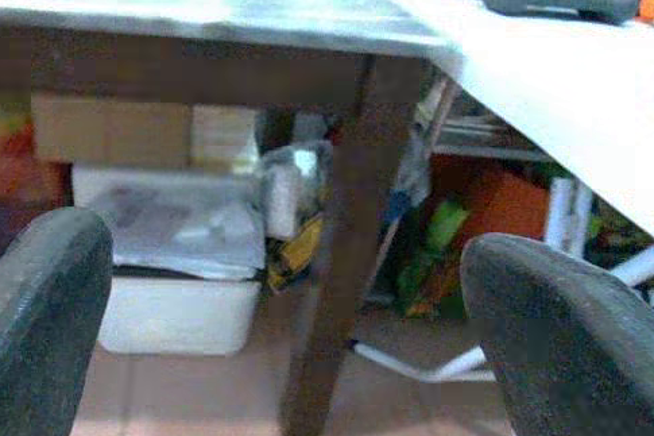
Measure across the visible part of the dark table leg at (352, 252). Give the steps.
Physical size ≈ 7.0 cm
Edges: (322, 244), (372, 258)
Size in the image = √((372 − 322)² + (258 − 244)²) = 52 px
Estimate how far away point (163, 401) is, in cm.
99.5
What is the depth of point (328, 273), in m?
0.74
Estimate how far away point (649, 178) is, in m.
0.35
